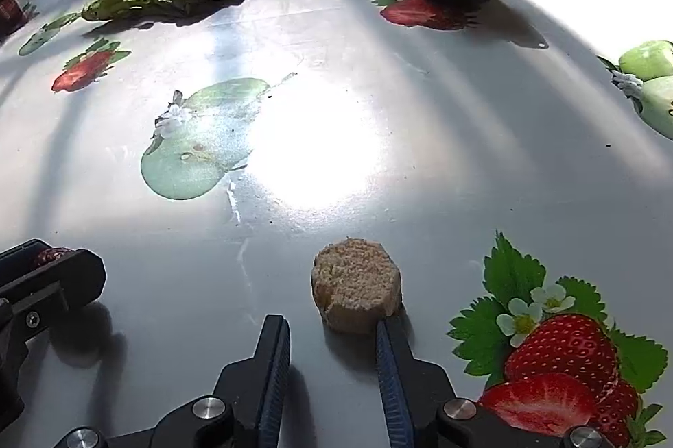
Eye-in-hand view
(1) What depth does the camera see the beige chunk at (355, 278) at?
Solution: 12.4 centimetres, roughly.
(2) Measured side to side, is the beige chunk at (355, 278) larger than 6.1 centimetres? Answer yes or no.
Solution: no
